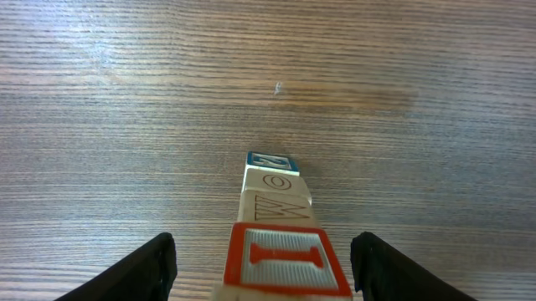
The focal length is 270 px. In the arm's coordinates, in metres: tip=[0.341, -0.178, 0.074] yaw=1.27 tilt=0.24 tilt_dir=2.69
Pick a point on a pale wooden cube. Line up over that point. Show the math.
Pale wooden cube: pixel (266, 181)
Going straight down, the gripper lands at: (262, 174)
Offset right in the picture ≈ 0.002 m
Offset up in the picture ≈ 0.010 m (measured parallel to the ground, though from here the point appears below the landing spot)
Picture right, in the arm's axes = (cos(yaw), sin(yaw)) = (cos(1.27), sin(1.27)) = (0.296, 0.955)
Picture up, in the arm's axes = (-sin(yaw), cos(yaw)) = (-0.955, 0.296)
Move = offset right × picture right + offset up × picture up = 0.002 × (0.296, 0.955) + 0.010 × (-0.955, 0.296) = (-0.009, 0.005) m
Goal = tip + move = (0.341, -0.178) + (-0.009, 0.005) = (0.332, -0.173) m
Distance to move = √((-0.009)² + 0.005²) = 0.010 m
Lined up before the move (within 0.02 m)? 0.010 < 0.02, so yes
